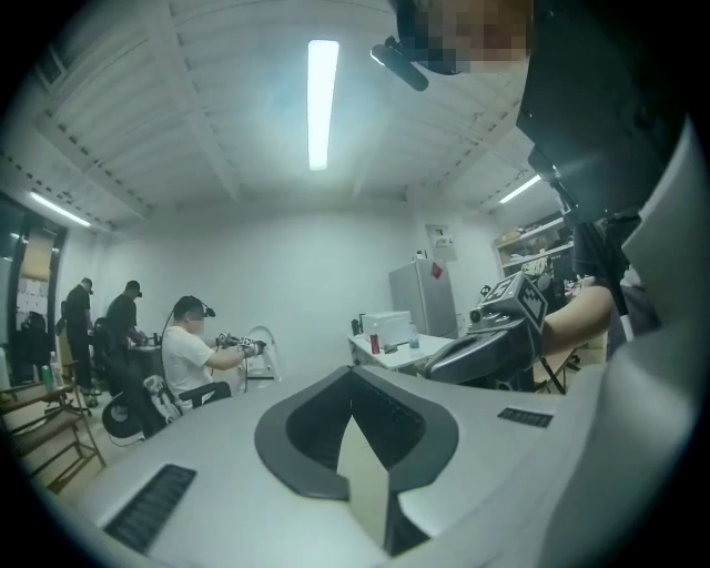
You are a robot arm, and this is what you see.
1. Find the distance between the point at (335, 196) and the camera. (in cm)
Estimated at 234.0 cm.
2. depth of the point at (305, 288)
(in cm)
The point at (305, 288) sits about 198.5 cm away.
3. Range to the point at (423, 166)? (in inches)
Somewhere near 81.8 in.
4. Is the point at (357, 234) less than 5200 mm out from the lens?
Yes
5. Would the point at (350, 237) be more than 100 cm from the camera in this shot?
Yes
